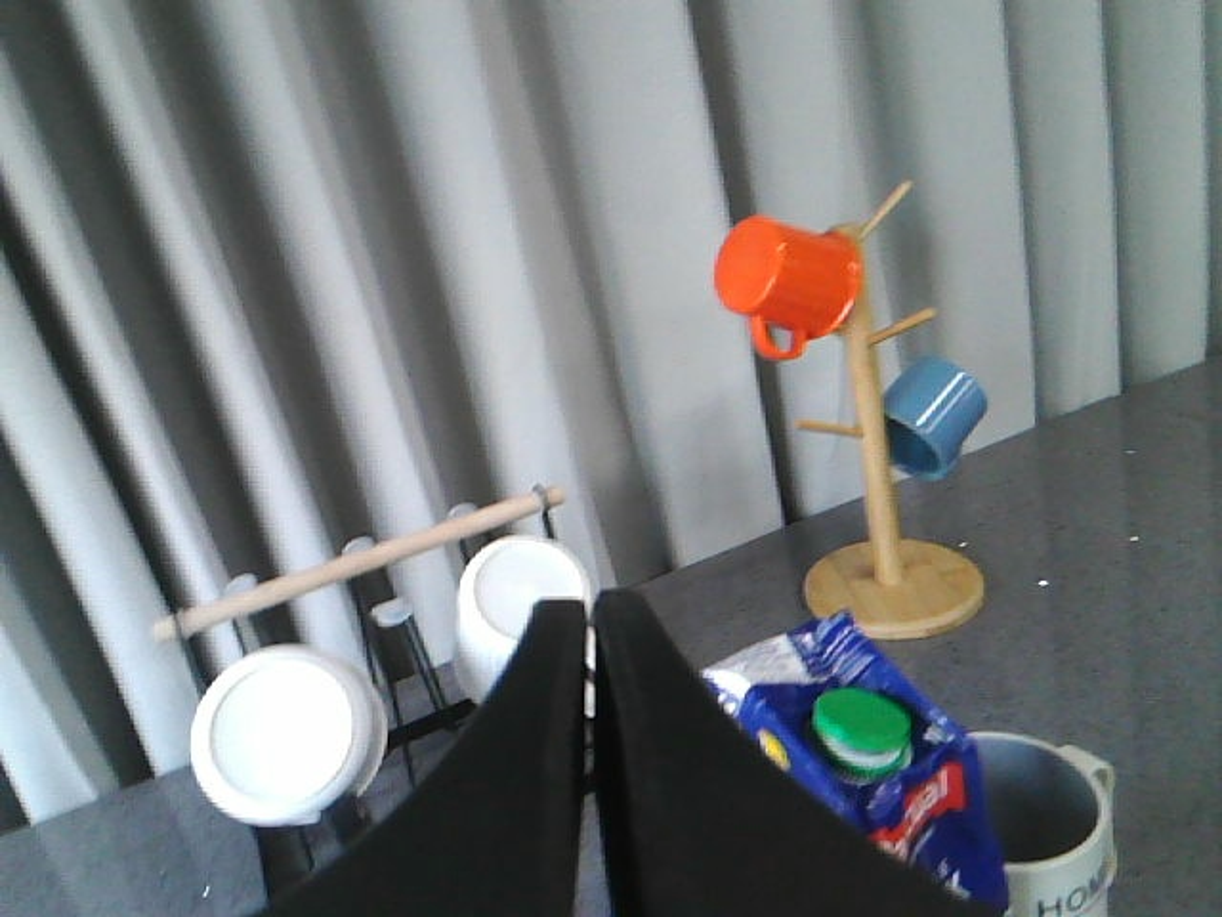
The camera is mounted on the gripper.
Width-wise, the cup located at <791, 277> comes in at 8.4 cm.
